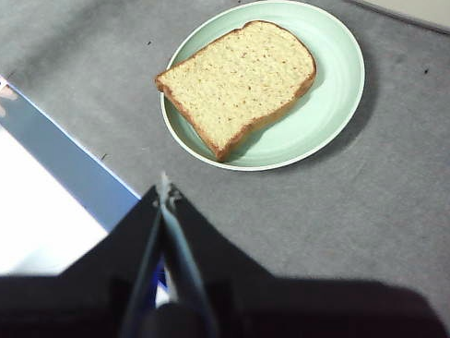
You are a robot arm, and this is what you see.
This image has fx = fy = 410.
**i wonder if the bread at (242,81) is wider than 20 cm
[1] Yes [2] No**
2

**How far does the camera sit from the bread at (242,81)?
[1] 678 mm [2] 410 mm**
2

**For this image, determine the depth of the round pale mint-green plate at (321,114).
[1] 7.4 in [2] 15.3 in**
2

